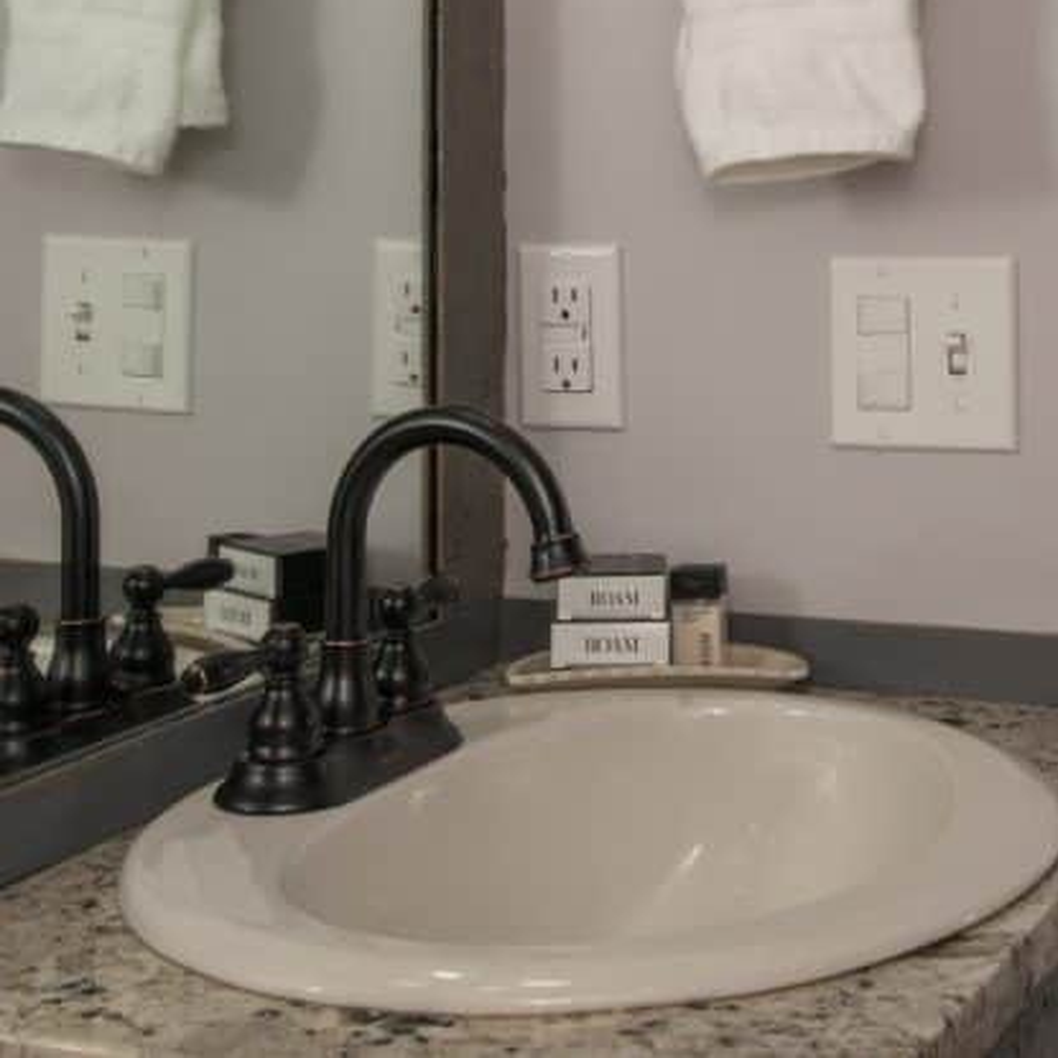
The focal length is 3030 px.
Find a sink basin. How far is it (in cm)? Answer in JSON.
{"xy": [602, 860], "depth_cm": 165.3}
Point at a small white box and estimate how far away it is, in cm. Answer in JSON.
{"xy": [610, 643], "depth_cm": 175.0}
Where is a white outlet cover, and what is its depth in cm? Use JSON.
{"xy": [926, 355], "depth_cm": 177.4}
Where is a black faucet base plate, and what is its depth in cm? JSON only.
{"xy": [340, 768], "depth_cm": 151.3}
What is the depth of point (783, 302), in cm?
180.8
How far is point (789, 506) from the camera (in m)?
1.815
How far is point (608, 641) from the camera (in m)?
1.749
